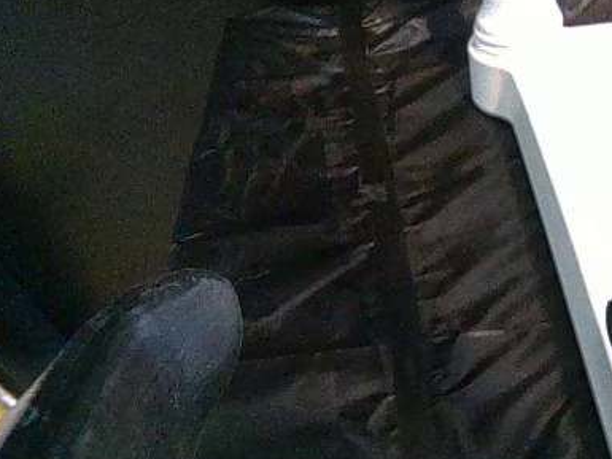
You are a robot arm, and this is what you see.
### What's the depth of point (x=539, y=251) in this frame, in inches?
10.8

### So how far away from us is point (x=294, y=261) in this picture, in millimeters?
301

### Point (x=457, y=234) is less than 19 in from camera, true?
yes

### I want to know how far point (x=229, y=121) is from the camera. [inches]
15.8

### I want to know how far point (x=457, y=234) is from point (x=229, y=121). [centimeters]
17.2

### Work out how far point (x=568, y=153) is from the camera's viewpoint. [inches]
11.8

